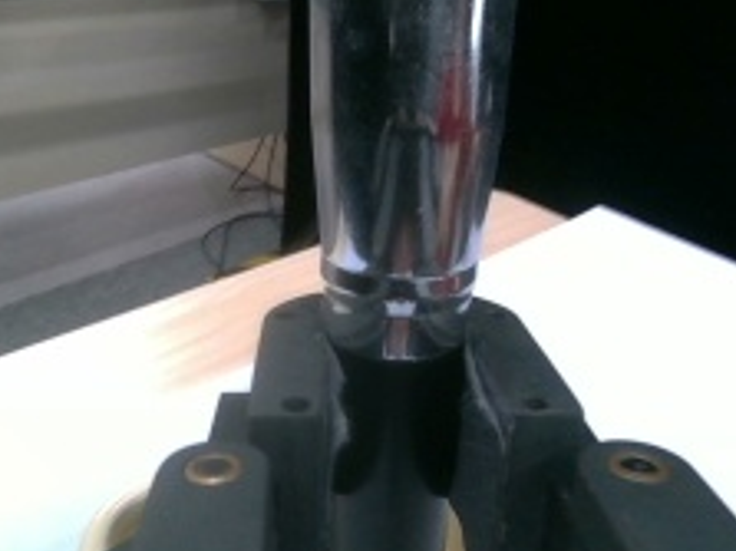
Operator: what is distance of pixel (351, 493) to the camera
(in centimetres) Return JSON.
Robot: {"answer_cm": 9.0}
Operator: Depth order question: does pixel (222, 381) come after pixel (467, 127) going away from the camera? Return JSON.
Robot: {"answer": true}
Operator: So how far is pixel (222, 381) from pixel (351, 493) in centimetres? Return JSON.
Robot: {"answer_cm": 26.2}
